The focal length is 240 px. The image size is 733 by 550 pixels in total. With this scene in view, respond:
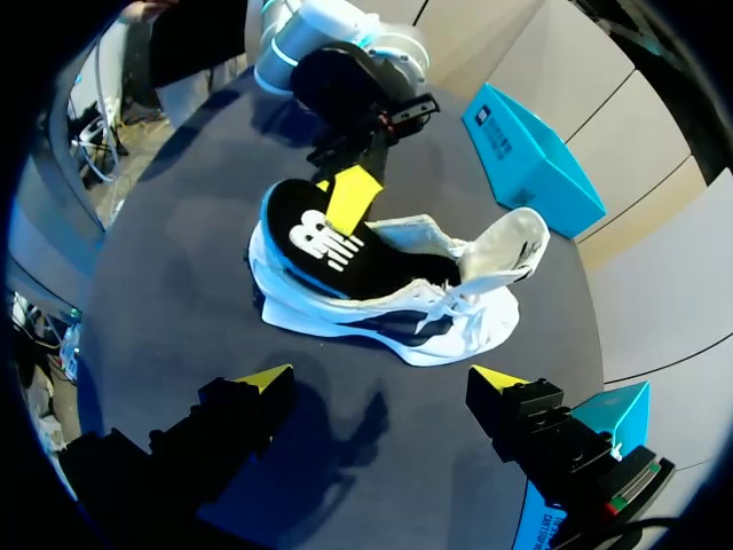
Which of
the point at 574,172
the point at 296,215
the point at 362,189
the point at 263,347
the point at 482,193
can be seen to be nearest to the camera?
the point at 296,215

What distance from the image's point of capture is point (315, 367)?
0.702 feet

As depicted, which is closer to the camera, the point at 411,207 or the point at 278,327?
the point at 278,327

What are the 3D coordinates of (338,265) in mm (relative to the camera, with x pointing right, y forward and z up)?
(-26, 143, 10)

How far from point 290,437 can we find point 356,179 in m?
0.225

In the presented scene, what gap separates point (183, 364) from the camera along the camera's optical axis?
16.6 cm

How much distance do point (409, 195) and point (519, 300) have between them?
237mm

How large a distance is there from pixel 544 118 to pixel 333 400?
7.111 ft

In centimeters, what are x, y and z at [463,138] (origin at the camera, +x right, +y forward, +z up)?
(20.0, 49.5, 35.5)

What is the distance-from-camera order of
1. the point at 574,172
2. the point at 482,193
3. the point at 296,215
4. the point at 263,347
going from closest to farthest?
the point at 296,215, the point at 263,347, the point at 482,193, the point at 574,172

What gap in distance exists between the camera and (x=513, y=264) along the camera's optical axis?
155 millimetres

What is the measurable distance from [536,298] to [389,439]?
12.80 inches

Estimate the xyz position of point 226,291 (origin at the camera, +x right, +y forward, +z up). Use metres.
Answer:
(-0.160, 0.210, -0.010)

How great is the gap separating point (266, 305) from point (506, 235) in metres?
0.214

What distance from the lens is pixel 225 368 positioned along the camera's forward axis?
18.3cm

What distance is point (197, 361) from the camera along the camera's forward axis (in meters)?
0.174

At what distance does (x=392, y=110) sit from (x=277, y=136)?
25.1 centimetres

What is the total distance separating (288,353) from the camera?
0.689 feet

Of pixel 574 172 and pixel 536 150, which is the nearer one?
pixel 536 150

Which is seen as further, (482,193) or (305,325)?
(482,193)

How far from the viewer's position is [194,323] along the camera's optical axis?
0.608 ft

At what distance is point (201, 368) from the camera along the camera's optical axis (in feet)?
0.567

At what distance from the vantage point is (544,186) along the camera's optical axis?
354mm
